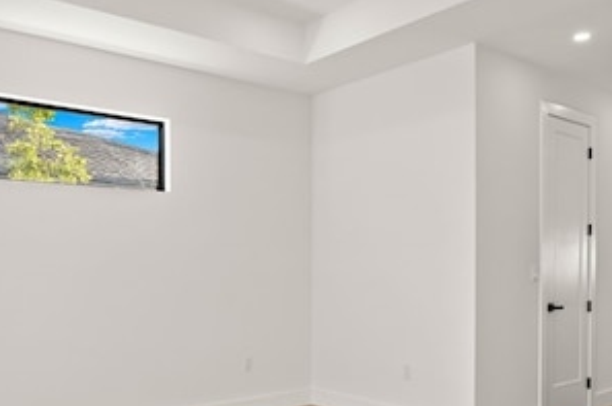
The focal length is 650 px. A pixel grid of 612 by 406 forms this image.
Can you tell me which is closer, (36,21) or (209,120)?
(36,21)

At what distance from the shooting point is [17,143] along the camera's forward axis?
4277 millimetres

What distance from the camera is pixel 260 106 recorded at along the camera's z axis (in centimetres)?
571

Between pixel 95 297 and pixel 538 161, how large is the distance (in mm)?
3542

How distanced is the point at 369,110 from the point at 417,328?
1.85m

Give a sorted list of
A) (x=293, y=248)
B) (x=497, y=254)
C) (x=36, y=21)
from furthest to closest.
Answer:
(x=293, y=248), (x=497, y=254), (x=36, y=21)

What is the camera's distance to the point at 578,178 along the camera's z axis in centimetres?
569

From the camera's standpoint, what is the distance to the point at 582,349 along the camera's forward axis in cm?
564

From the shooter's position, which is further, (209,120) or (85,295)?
(209,120)

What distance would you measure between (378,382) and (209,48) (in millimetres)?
2923

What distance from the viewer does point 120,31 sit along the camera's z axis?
4347 mm

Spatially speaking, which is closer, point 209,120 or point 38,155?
point 38,155

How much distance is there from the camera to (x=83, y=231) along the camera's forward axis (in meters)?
4.51

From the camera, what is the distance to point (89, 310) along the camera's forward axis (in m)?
4.48

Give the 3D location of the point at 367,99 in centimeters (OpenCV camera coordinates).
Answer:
(50, -84, 559)

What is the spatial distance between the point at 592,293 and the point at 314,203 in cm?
254

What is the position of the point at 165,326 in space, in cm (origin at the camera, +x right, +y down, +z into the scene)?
(-110, 97, 489)

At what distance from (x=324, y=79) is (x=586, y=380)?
3.41 metres

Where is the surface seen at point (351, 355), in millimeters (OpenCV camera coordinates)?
(378, 1321, 5509)

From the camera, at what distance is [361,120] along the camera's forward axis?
5.63m

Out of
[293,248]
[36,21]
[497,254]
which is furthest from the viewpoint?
[293,248]

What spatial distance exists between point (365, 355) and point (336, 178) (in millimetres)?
1566

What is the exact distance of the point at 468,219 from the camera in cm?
475
